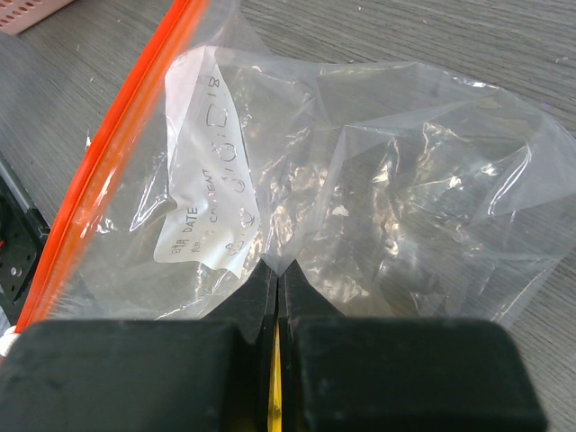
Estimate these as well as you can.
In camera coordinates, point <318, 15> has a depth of 237mm.
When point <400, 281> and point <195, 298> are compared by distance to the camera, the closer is point <400, 281>.
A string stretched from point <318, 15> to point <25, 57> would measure 416mm.
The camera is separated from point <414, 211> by 187mm.
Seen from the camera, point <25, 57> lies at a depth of 446mm.
